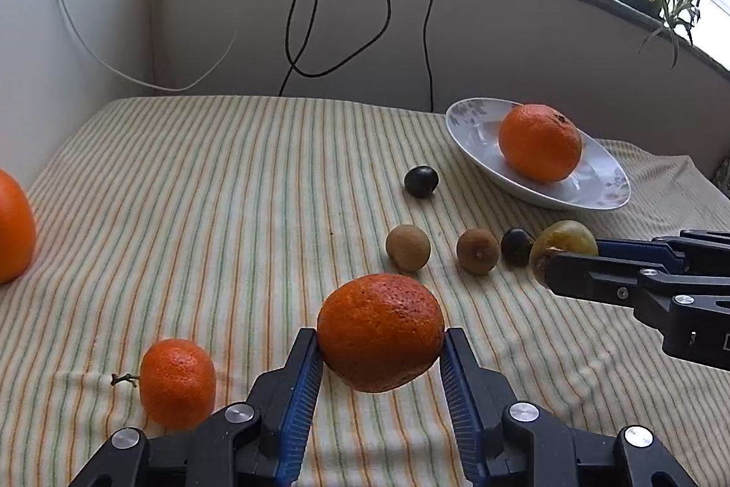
Which direction of camera yaw, left or right, would bring the striped cloth at <211, 221> closer to the middle of the image?
left
In pixel coordinates, is x of the dark small fruit at <517, 242> minus x of the big orange at <380, 325> positive or negative?
positive
To make the dark small fruit at <517, 242> as far from the camera as the big orange at <380, 325>, which way would the dark small fruit at <517, 242> need to move, toward the camera or away from the camera?
toward the camera
Suppose the camera were aimed squarely at the big orange at <380, 325>. Which way, left or right, should it pan to center the dark small fruit at <517, 242>?
right
If the dark small fruit at <517, 242> is ranked as less distant from the camera than the big orange at <380, 325>, is that ranking wrong or correct?
wrong
